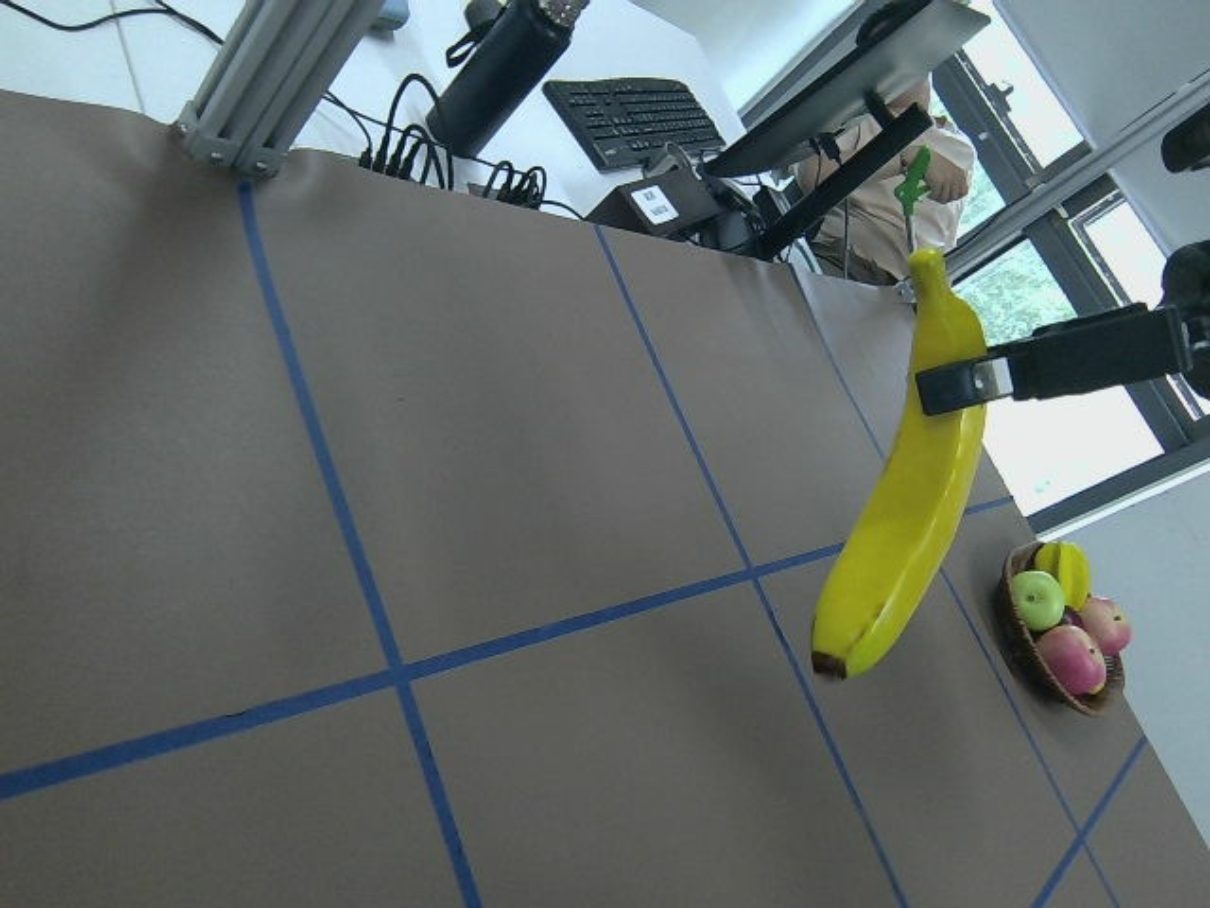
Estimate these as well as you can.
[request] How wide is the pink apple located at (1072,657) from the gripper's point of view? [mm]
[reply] 66
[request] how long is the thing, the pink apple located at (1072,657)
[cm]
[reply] 9
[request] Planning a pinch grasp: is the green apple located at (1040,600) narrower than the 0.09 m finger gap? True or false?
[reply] true
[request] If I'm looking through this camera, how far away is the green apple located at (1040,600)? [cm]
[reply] 113
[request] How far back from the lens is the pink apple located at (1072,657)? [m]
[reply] 1.10
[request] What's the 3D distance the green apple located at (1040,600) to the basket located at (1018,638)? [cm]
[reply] 6
